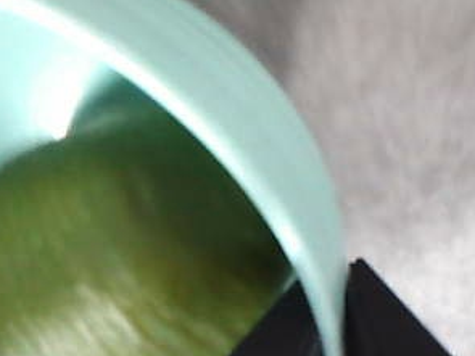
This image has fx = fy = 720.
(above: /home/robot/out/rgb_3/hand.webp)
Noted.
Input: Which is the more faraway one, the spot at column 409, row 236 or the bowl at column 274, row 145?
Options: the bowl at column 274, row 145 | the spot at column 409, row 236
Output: the spot at column 409, row 236
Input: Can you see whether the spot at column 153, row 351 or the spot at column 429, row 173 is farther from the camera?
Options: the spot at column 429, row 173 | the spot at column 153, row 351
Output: the spot at column 429, row 173
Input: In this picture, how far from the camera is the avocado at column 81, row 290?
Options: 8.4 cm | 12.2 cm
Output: 12.2 cm
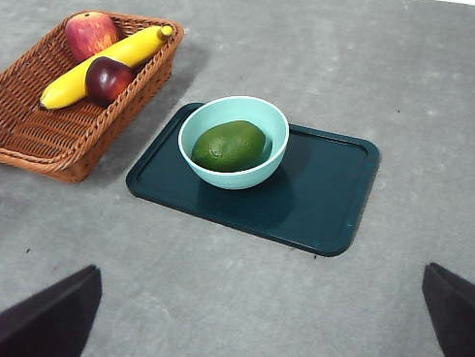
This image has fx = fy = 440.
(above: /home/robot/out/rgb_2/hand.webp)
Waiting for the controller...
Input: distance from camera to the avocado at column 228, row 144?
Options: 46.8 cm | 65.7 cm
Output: 46.8 cm
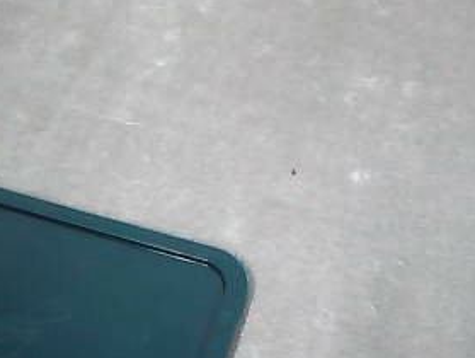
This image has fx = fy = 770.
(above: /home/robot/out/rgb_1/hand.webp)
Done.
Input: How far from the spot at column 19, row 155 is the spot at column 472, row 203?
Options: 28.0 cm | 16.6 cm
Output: 28.0 cm
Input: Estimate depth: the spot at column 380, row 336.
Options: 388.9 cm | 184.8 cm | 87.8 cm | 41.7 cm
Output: 41.7 cm
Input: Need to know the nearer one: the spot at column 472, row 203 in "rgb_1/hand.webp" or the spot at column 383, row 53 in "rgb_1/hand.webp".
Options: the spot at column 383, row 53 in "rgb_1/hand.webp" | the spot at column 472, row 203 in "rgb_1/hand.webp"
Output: the spot at column 472, row 203 in "rgb_1/hand.webp"
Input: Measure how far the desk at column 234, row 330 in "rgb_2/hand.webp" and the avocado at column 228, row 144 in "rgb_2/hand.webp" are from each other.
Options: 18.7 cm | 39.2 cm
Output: 18.7 cm
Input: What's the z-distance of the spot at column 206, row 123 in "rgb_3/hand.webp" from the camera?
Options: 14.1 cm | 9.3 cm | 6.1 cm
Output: 9.3 cm
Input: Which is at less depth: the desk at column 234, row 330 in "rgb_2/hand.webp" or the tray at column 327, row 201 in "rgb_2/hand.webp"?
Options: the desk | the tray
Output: the desk
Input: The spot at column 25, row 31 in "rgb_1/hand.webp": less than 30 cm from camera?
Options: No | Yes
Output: No
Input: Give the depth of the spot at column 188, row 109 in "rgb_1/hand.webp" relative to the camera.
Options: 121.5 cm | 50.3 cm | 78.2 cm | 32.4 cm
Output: 50.3 cm
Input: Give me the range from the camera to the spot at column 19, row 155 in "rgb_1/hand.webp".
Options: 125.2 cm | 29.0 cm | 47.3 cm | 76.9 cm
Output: 47.3 cm
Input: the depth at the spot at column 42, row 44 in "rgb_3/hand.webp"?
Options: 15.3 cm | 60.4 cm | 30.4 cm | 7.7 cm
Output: 15.3 cm
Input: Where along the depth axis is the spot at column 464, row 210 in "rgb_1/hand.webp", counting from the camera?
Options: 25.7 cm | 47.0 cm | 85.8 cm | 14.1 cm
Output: 47.0 cm
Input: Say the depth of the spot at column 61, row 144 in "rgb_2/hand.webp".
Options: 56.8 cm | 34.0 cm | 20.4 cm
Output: 56.8 cm
